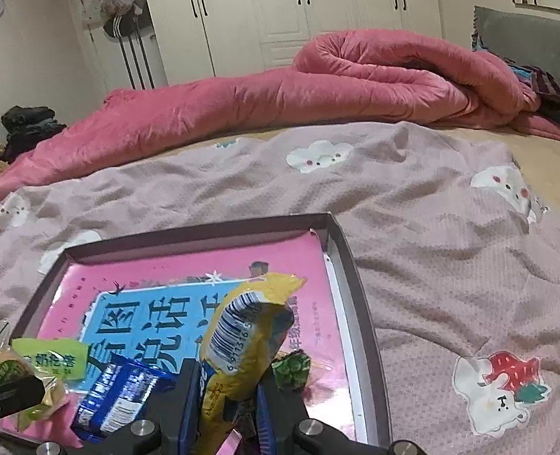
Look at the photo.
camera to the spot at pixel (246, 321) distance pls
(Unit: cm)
Around 10 cm.
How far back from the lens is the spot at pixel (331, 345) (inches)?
Around 8 in.
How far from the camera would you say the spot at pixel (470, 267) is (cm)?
It's about 25 cm away.
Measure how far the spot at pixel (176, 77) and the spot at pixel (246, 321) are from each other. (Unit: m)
2.71 m or so.
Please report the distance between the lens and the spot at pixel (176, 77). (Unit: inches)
The camera is 92 in from the spot at pixel (176, 77).
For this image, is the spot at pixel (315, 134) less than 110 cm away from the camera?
yes
